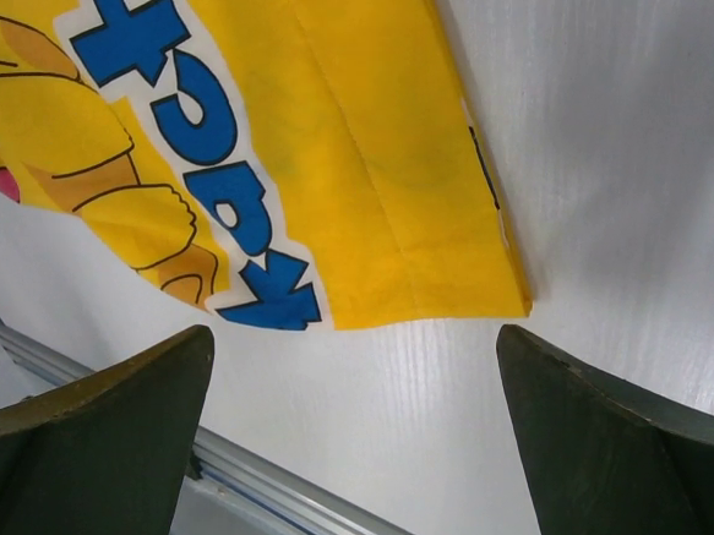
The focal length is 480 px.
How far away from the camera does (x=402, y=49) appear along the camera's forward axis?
14.0cm

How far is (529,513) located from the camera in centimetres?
24.4

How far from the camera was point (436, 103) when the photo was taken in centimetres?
14.4

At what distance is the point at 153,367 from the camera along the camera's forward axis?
10.8 cm

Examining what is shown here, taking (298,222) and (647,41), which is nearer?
(647,41)

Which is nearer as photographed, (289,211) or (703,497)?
(703,497)

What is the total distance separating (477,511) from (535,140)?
0.221 m

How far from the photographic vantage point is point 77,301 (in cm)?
42.2

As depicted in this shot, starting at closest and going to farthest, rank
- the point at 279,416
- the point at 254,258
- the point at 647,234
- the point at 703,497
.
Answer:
the point at 703,497 → the point at 647,234 → the point at 254,258 → the point at 279,416

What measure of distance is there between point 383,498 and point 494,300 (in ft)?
0.693

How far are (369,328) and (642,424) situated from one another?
0.155 metres

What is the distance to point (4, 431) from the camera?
0.229ft

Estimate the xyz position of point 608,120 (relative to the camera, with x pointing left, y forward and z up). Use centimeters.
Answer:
(-6.6, 12.4, 3.9)

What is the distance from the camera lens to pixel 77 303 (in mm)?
424

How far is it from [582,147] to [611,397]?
7.3 cm

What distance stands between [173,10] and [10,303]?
51.6cm

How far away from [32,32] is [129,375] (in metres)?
0.216

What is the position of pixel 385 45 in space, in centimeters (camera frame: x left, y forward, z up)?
(-0.8, 14.2, 6.6)

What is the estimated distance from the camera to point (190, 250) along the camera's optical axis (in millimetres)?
254

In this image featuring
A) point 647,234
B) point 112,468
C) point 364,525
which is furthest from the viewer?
point 364,525

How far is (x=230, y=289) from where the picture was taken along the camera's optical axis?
25.1 cm

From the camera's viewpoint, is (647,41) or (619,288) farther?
(619,288)

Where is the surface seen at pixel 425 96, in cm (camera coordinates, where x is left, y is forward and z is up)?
(-2.1, 14.5, 5.2)
